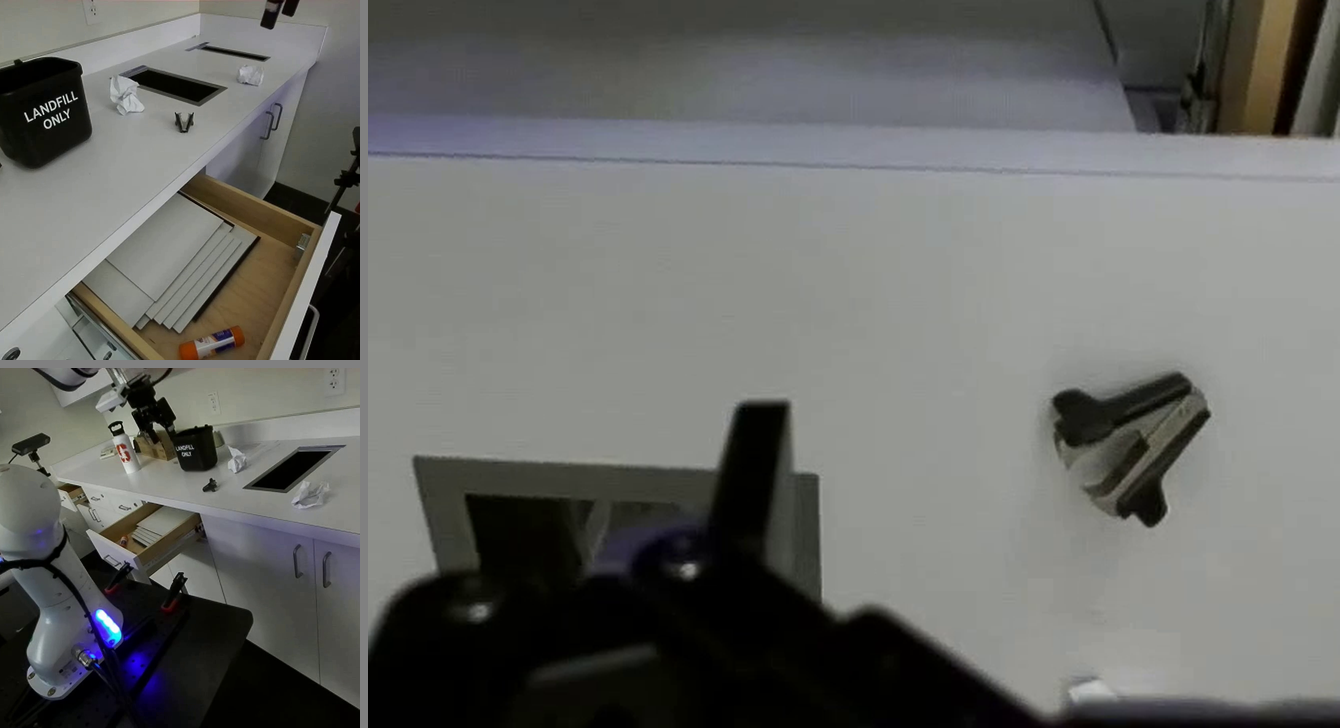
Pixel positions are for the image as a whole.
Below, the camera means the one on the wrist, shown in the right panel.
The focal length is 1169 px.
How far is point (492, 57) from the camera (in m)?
0.524
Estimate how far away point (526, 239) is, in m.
0.414
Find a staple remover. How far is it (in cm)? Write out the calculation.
Position in the image: (1130, 446)
Opposite edges: (1050, 399), (1176, 459)
Span in the image = sqrt((1176 - 1050)^2 + (459 - 399)^2) = 140 px
Actual span ≈ 4.9 cm
Depth = focal length * actual span / span in the image = 1169 * 4.9 / 140 = 40.9 cm
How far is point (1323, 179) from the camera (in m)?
0.390
